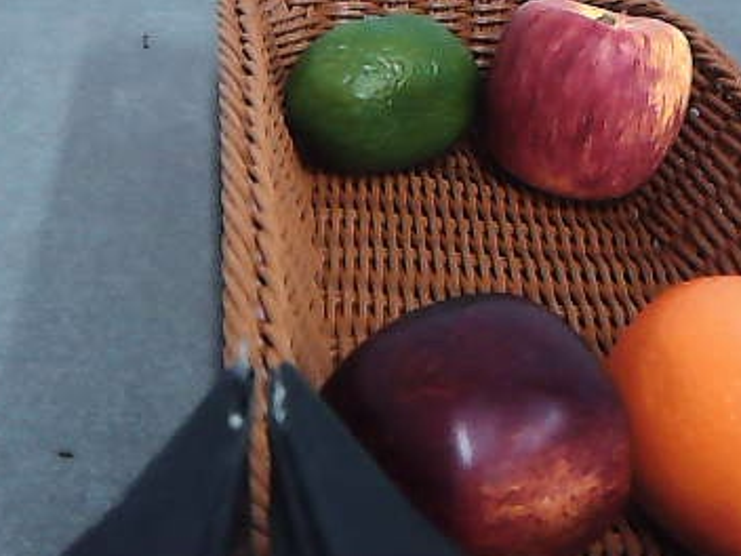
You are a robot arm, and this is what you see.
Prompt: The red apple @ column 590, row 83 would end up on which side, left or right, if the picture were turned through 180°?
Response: left

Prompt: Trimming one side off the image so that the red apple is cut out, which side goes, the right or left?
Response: right

